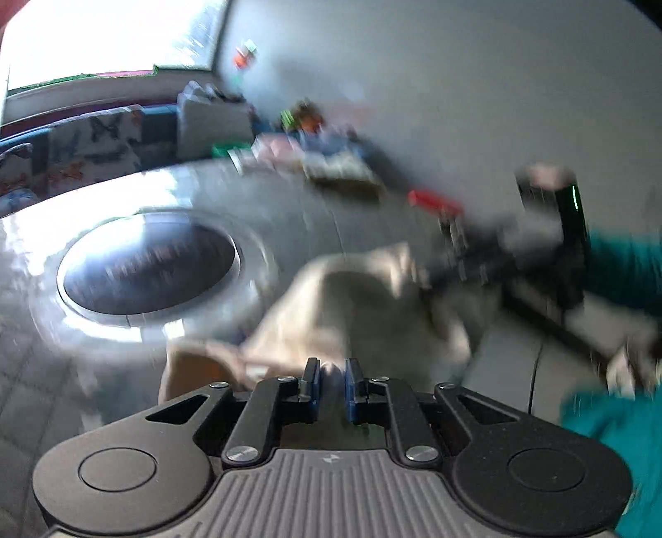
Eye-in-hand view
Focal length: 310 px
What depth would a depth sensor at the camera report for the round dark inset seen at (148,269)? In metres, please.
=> Around 0.30 m.
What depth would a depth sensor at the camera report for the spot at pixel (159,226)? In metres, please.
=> Around 0.38 m.
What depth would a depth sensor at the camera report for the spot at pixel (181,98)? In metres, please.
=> Around 1.60 m.
